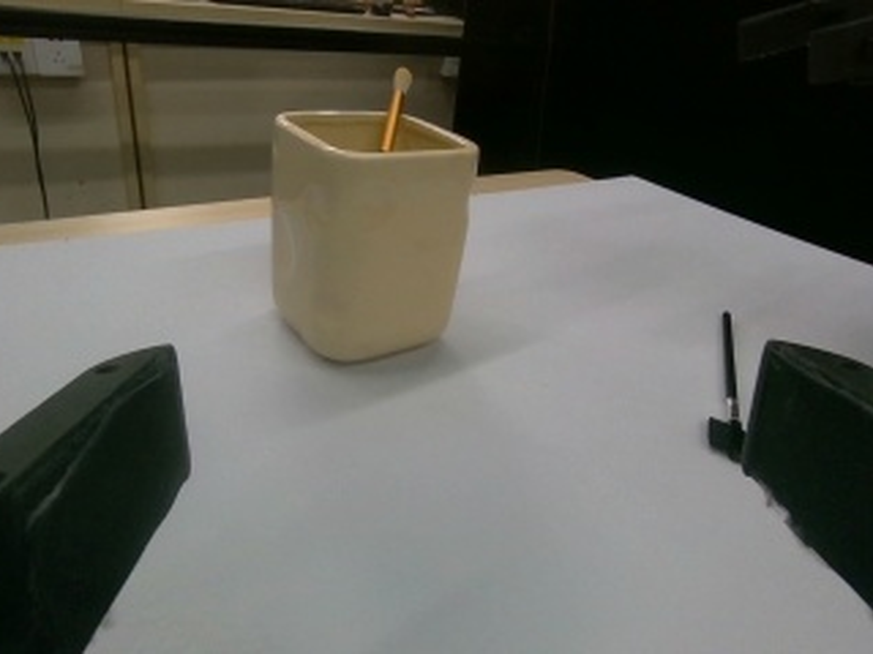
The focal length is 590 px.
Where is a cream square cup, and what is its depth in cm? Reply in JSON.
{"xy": [372, 232], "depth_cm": 26.0}
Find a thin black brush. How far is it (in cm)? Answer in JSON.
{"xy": [727, 374], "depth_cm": 33.4}
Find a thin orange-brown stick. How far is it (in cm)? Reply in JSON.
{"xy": [394, 110], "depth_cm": 31.8}
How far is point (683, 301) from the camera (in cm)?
41.6
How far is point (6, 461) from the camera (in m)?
0.056
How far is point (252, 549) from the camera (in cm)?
20.2
